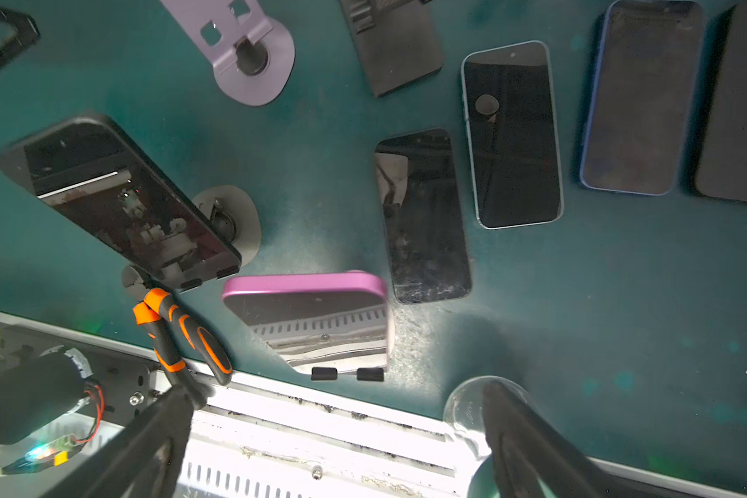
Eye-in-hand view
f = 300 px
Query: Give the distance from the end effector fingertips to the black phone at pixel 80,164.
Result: 18.1 centimetres
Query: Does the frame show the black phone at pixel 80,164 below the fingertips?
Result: no
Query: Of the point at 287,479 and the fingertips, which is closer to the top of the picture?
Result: the fingertips
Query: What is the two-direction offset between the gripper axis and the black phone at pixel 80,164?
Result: left 14.1 centimetres, up 4.3 centimetres
